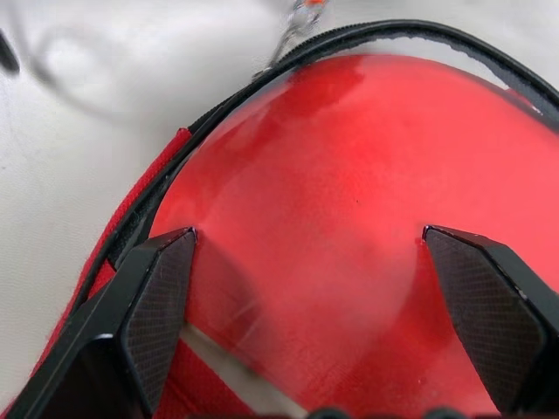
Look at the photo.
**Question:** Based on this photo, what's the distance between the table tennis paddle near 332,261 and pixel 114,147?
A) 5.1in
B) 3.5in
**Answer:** B

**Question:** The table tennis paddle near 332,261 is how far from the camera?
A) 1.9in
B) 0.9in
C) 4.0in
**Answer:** C

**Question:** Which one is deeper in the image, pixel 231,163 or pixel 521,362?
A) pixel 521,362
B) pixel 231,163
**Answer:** B

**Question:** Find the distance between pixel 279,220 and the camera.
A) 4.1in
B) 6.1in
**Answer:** A

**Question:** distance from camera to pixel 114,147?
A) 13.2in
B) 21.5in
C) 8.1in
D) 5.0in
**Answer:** D

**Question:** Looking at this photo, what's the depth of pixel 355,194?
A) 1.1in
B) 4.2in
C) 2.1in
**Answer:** B

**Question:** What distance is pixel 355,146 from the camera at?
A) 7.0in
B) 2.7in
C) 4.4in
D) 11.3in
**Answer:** C

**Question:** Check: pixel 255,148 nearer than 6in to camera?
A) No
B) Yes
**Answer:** B

